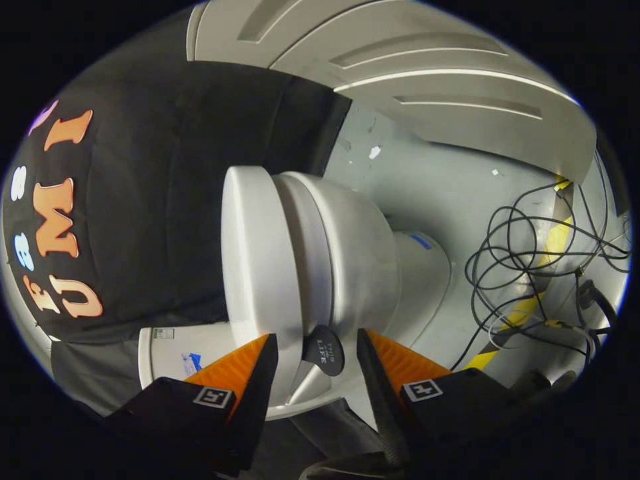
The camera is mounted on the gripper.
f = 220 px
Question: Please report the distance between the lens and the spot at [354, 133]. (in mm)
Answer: 901 mm, roughly.

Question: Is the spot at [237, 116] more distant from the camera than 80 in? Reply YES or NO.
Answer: NO

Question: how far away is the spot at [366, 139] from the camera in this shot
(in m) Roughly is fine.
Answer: 0.83 m from the camera.

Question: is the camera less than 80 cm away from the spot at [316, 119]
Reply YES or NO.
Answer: NO

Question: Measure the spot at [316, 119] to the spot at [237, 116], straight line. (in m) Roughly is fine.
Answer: I'd say 0.46 m.

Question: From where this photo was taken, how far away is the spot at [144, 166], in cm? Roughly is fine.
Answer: Its depth is about 66 cm.

